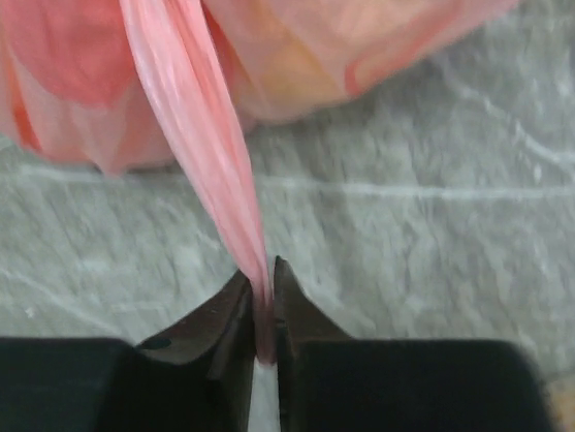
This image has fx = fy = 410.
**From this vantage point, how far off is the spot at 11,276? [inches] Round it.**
9 in

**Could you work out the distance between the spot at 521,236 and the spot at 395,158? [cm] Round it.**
9 cm

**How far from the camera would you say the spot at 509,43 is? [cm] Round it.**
23 cm

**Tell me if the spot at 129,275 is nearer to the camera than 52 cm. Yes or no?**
yes

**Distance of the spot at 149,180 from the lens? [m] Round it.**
0.23 m

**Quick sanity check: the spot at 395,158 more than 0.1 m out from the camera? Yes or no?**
yes

